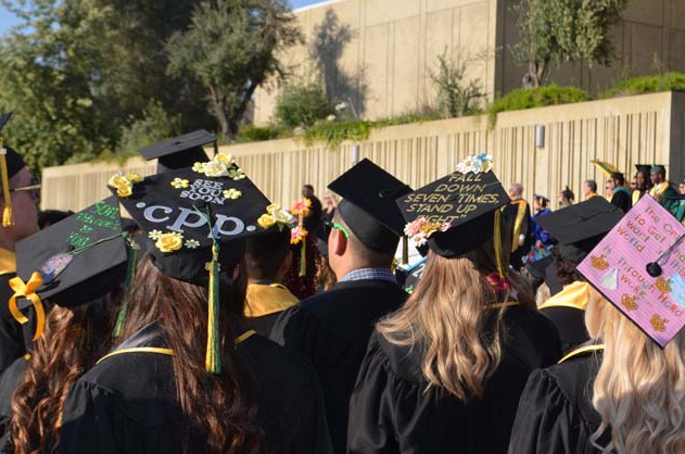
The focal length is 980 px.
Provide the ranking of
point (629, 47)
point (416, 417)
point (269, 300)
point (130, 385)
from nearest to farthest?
point (130, 385), point (416, 417), point (269, 300), point (629, 47)

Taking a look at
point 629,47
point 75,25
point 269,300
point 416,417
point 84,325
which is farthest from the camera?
point 75,25

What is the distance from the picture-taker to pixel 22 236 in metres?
4.22

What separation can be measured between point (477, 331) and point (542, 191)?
44.8ft

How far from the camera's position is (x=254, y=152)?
23277 millimetres

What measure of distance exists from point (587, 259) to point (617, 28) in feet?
73.9

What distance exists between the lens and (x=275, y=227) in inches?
105

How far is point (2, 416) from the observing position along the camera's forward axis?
2997 millimetres

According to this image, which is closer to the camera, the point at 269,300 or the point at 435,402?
the point at 435,402

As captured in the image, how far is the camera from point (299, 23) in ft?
94.7

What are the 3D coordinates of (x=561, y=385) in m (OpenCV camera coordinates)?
(0.61, 0.44, 2.73)

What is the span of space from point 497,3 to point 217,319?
71.9ft

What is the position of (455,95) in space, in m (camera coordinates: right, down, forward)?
(2.35, -2.75, 20.40)

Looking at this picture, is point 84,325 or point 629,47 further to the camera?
point 629,47

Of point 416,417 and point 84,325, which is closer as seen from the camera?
point 84,325

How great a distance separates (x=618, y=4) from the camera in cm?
1998

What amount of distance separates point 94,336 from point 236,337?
26.8 inches

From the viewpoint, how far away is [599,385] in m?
2.63

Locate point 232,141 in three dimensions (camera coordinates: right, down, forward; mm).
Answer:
(-2928, -2275, 26015)

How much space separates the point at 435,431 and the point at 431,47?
72.4 feet

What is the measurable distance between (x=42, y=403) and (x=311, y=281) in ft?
11.8

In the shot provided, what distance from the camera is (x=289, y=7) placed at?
28.6 metres

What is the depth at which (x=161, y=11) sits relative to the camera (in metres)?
33.7
